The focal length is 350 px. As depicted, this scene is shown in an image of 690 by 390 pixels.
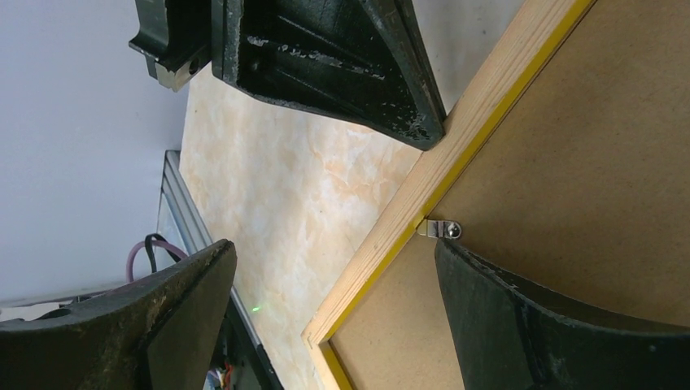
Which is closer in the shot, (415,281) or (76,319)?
(76,319)

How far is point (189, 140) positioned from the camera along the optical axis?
45.6cm

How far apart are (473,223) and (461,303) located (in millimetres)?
35

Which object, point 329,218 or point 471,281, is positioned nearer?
point 471,281

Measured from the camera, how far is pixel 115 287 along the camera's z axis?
0.636 metres

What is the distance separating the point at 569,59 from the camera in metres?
0.111

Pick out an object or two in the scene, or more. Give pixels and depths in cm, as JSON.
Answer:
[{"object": "plain brown backing board", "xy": [587, 145], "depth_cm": 10.8}, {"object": "marbled table", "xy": [310, 187], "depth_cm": 24.6}]

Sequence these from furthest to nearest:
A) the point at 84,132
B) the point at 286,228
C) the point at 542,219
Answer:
1. the point at 84,132
2. the point at 286,228
3. the point at 542,219

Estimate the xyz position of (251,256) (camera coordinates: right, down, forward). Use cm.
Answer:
(-8.8, 5.5, 32.9)

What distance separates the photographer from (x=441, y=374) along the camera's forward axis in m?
0.156

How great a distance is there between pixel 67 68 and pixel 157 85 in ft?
0.319

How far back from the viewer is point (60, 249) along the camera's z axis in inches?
21.30

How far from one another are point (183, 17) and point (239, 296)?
0.298 m

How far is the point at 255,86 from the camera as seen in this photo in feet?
0.425

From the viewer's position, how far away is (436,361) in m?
0.158

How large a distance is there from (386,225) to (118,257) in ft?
2.014

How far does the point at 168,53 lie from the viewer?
0.359ft

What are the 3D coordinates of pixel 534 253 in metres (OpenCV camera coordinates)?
(0.066, 0.020, 0.122)
